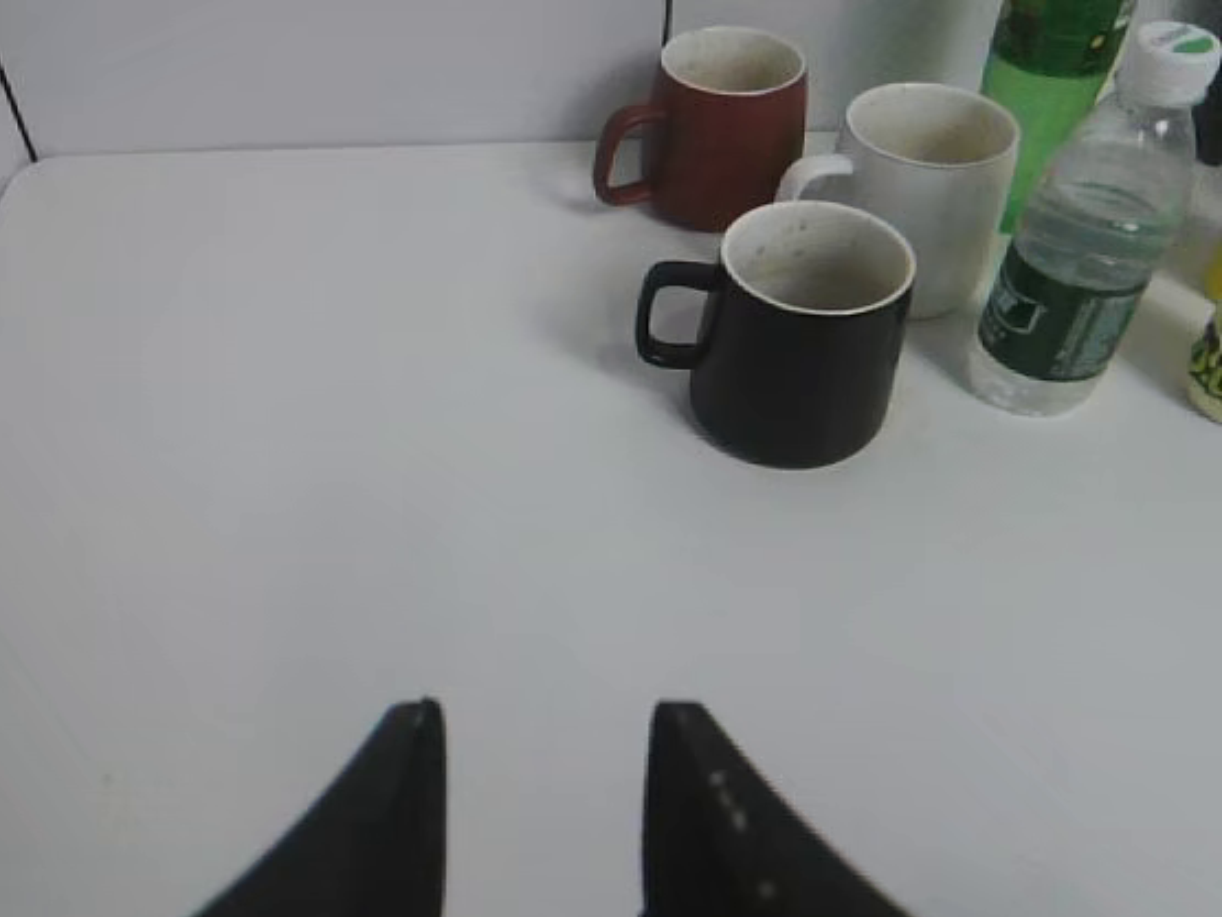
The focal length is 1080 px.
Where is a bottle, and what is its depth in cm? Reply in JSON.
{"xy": [1106, 210], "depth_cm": 43.6}
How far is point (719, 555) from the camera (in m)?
0.45
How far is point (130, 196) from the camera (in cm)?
64.1
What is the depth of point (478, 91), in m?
0.66
